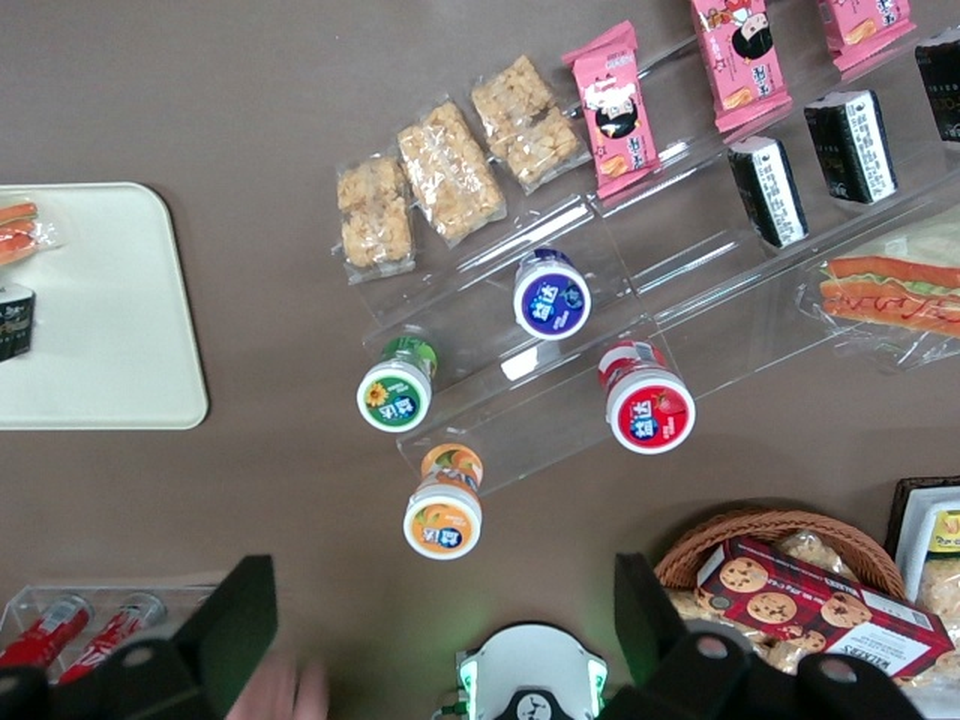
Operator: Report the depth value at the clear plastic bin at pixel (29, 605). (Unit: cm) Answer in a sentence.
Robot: From the viewpoint of this photo, the clear plastic bin at pixel (29, 605) is 73.9 cm away.
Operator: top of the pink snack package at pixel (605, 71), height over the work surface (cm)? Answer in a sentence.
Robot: The top of the pink snack package at pixel (605, 71) is 6.8 cm above the work surface.
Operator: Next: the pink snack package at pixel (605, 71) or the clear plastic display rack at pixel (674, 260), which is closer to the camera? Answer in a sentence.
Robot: Between the pink snack package at pixel (605, 71) and the clear plastic display rack at pixel (674, 260), the one more in the foreground is the pink snack package.
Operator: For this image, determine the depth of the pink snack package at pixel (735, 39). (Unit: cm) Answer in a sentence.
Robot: Measured from the camera, the pink snack package at pixel (735, 39) is 44.1 cm away.
